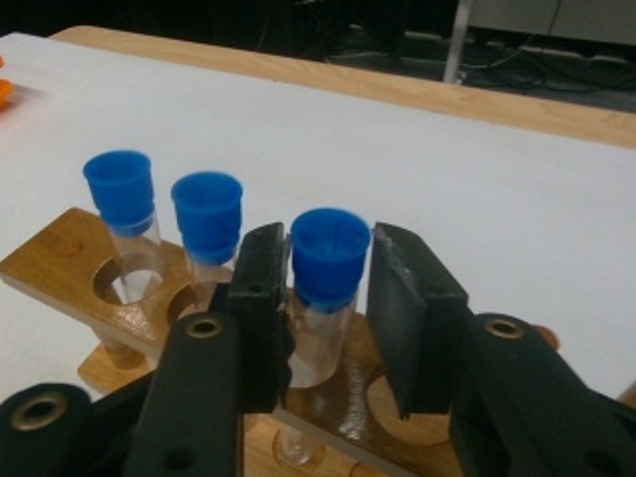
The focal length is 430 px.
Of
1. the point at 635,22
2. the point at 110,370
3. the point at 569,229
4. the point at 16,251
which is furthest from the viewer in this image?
the point at 635,22

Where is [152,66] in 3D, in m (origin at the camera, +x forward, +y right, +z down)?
(0.443, -0.176, -0.182)

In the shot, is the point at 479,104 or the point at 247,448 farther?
the point at 479,104

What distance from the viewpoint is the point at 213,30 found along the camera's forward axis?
151.4cm

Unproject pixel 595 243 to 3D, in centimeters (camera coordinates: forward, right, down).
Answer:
(25.8, 15.8, 0.3)

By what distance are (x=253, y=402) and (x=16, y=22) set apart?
146.7 centimetres

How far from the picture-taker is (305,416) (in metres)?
0.096

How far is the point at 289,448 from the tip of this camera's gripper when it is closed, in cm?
8.3

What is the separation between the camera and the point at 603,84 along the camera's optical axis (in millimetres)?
1671

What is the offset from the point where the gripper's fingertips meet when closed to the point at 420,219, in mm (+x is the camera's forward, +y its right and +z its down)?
(160, 63, -20)

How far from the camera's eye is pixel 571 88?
5.426 ft

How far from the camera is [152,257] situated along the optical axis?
121 millimetres

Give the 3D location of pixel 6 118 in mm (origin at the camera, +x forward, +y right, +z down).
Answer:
(374, -286, -111)

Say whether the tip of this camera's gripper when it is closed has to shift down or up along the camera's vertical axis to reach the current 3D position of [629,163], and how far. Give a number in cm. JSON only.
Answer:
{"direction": "up", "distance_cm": 6.0}

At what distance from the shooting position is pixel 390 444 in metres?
0.091

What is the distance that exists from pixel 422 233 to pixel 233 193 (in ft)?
0.605

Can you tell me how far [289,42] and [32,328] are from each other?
1.529 metres

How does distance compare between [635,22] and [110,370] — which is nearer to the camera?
[110,370]

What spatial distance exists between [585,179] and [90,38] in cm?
59.9

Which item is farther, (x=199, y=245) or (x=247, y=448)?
(x=247, y=448)

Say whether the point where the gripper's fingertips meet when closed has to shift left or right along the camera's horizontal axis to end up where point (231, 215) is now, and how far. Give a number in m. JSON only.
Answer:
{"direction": "left", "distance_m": 0.020}

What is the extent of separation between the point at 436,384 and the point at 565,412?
0.082 ft

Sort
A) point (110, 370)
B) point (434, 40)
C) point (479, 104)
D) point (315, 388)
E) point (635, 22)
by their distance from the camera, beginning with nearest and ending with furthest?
1. point (315, 388)
2. point (110, 370)
3. point (479, 104)
4. point (635, 22)
5. point (434, 40)

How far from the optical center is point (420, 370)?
0.077m

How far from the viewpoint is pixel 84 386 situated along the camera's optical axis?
7.58 inches

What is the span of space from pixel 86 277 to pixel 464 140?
0.288 meters

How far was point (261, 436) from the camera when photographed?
16.4 cm
